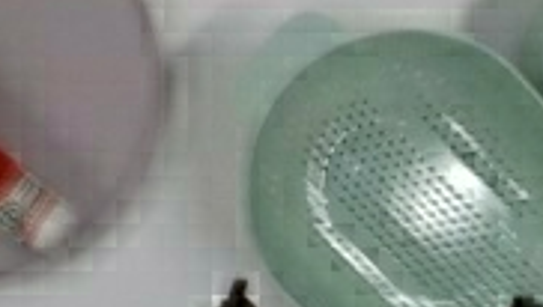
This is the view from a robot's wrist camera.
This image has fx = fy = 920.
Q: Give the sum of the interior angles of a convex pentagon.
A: The interior angles of a convex pentagon add up to 540 degrees.
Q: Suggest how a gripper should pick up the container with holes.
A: Pinch it gently by its rim.
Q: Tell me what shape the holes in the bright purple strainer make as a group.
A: The strainer is green, not purple; its holes form a grid.
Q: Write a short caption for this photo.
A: Green perforated basket on a white surface
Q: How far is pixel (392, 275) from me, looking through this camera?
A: 56.0 centimetres
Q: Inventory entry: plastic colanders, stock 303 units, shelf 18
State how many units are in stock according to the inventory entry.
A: 303 units
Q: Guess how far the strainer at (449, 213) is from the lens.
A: 56.2 centimetres
